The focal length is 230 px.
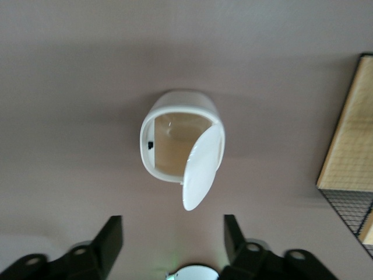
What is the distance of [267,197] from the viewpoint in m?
0.559

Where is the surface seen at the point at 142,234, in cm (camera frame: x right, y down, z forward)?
(-13.1, 26.4, 63.0)

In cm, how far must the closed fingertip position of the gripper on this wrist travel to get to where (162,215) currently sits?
47.0

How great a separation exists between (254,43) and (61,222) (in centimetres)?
66.0

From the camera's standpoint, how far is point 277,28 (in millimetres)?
395

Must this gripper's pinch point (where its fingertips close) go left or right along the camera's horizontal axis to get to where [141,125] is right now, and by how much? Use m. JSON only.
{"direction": "left", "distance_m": 0.095}

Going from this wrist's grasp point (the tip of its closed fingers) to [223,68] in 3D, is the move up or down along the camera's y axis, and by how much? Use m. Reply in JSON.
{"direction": "up", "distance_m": 0.190}

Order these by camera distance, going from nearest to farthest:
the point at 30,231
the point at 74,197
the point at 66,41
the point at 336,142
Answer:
1. the point at 66,41
2. the point at 336,142
3. the point at 74,197
4. the point at 30,231

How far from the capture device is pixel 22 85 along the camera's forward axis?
456mm

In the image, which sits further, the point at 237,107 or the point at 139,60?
the point at 237,107

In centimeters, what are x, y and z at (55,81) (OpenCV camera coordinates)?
(-26.9, -11.9, 45.0)

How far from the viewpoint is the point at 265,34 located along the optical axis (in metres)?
0.400

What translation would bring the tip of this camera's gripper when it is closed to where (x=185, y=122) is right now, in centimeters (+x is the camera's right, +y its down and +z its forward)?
(0.1, -9.1, 32.1)

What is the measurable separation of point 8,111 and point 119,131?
241 mm

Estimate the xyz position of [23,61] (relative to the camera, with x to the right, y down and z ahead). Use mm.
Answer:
(-323, -154, 435)

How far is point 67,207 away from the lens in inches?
23.46

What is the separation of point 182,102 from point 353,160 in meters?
0.406

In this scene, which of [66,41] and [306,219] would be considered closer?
[66,41]

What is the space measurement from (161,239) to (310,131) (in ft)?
1.575

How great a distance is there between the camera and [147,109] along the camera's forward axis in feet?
1.537

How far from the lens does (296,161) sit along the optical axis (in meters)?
0.510

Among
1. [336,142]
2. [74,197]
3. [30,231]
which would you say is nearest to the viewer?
[336,142]

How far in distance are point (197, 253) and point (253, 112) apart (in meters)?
0.451

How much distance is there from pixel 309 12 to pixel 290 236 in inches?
21.28

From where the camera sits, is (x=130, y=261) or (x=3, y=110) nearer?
(x=3, y=110)

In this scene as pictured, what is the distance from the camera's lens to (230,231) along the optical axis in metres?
0.119

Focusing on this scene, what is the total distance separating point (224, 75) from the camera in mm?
434
